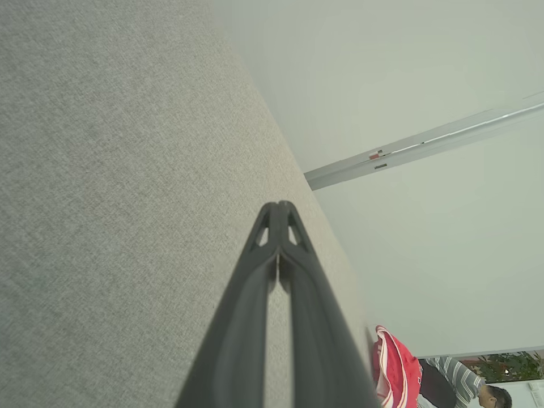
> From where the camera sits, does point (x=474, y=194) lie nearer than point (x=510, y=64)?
no
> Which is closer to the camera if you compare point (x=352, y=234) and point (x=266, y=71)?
Point (x=266, y=71) is nearer the lens.
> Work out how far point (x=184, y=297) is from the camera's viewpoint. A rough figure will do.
I'd say 8in.
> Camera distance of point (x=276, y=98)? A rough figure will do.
About 29in from the camera.
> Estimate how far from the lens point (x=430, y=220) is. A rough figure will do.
Approximately 33in.
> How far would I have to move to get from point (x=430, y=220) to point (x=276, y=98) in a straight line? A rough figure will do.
It comes to 23in.
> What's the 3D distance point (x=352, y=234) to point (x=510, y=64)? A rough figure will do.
That's roughly 24in.
